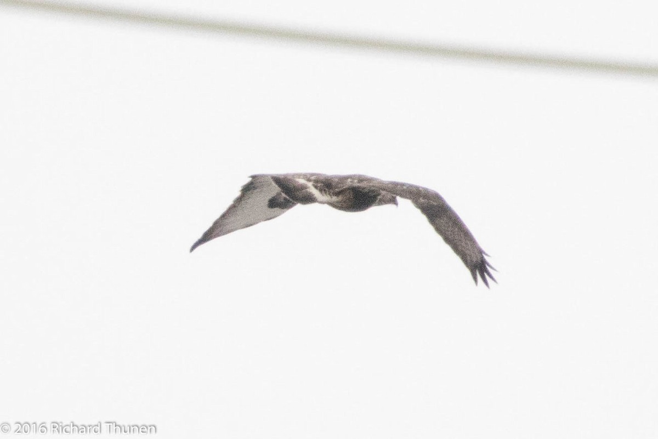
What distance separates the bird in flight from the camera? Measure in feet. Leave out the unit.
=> 14.5
